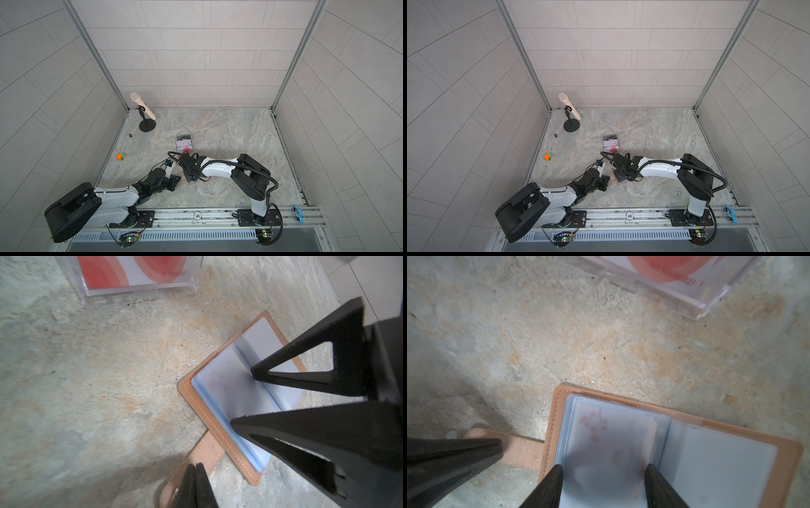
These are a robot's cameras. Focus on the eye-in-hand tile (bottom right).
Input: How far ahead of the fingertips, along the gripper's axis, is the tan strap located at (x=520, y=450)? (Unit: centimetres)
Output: 1.3 centimetres ahead.
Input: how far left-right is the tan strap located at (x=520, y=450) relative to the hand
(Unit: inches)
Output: Roughly 2.4 inches left.
